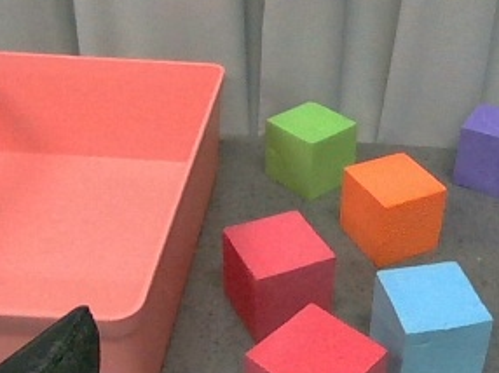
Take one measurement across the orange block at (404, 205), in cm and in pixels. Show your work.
Actual size ≈ 9.5 cm
Opposite edges: (340, 223), (448, 194)
Size in pixels = sqrt((448 - 340)^2 + (223 - 194)^2) = 112 px
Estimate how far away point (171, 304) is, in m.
0.459
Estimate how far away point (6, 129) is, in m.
0.656
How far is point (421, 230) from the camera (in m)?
0.563
